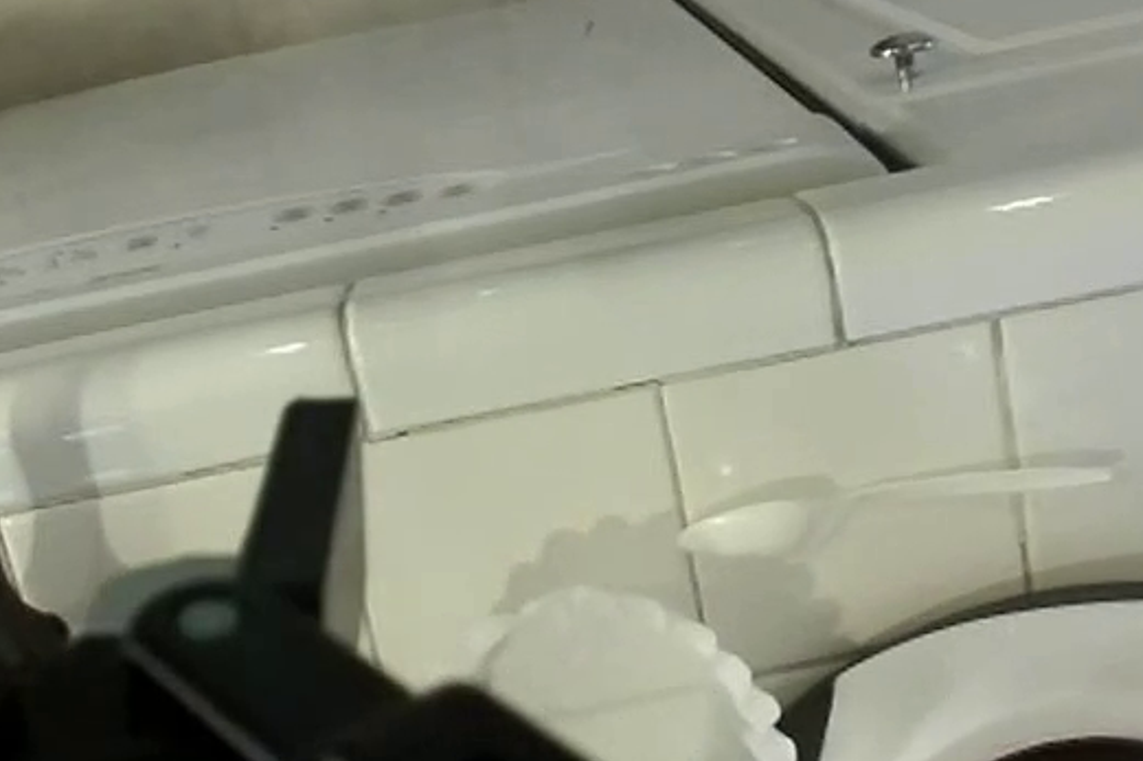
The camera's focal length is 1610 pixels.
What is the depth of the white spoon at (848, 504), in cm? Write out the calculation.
True size ≈ 13.6 cm
Edges: (680, 538), (1082, 458)
Size in pixels = √((1082 - 680)² + (538 - 458)²) = 410 px
Distance from the camera = focal length · true size / size in pixels = 1610 · 13.6 / 410 = 53.4 cm
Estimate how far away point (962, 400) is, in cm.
52.7
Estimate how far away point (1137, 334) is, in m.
0.524
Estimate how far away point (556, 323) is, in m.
0.515
